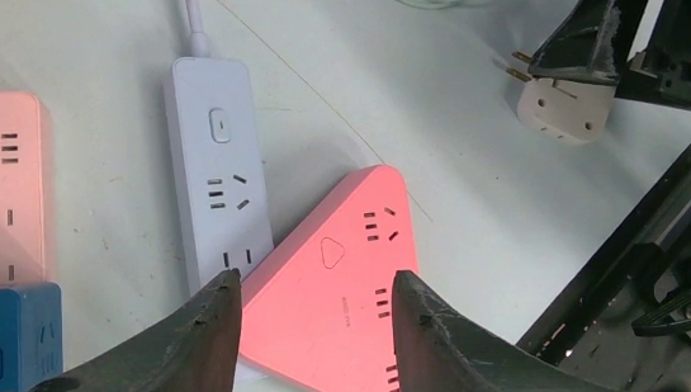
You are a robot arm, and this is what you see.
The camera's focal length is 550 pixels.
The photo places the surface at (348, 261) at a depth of 29.2cm.
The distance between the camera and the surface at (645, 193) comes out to 38.7cm.
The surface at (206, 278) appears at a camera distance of 27.9cm.
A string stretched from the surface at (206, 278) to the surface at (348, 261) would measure 7.5cm.
